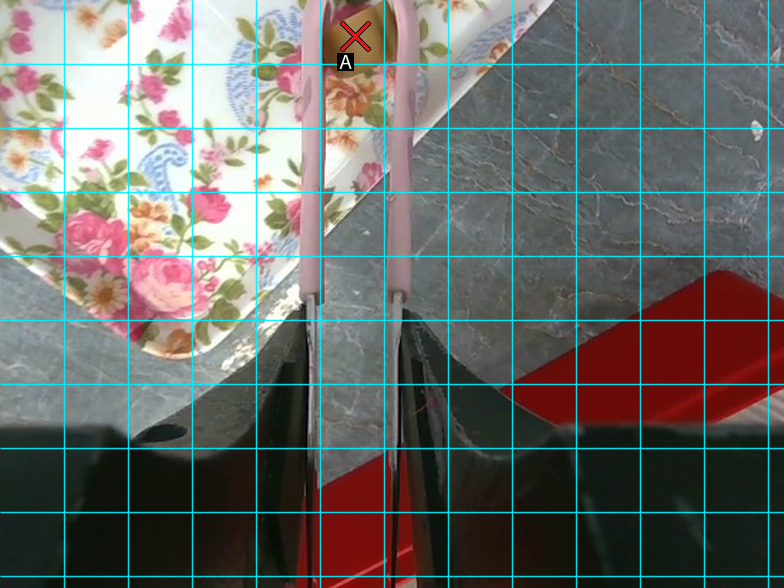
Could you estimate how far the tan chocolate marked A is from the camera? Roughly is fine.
6 in
